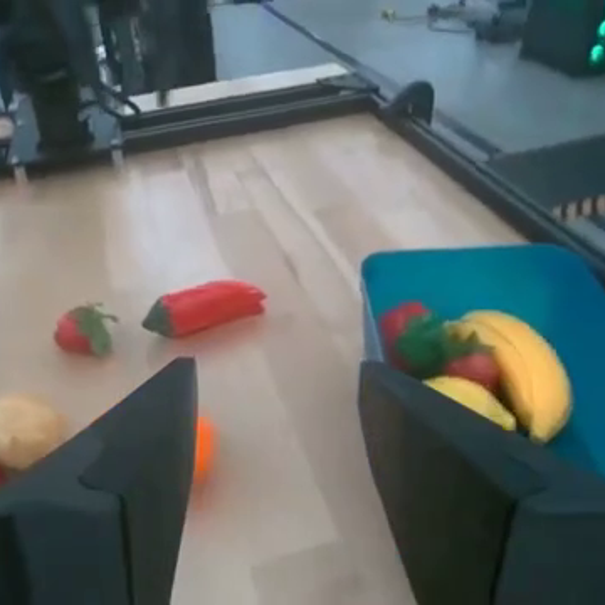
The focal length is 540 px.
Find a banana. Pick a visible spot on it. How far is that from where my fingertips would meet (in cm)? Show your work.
Where the fingertips would meet: pixel (283, 391), depth ~ 10.9 cm
Banana: pixel (530, 367), depth ~ 30.1 cm
Ahead = object depth - fingertip depth = 30.1 - 10.9 = 19.2 cm
Right of the fingertips ~ 15.6 cm
Down from the fingertips ~ 2.0 cm
Straight-line distance = sqrt(ahead**2 + right**2 + down**2) = sqrt(19.2**2 + 15.6**2 + 2.0**2) = 24.8 cm
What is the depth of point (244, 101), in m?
0.680
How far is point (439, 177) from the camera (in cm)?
53.5
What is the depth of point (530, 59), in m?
3.093
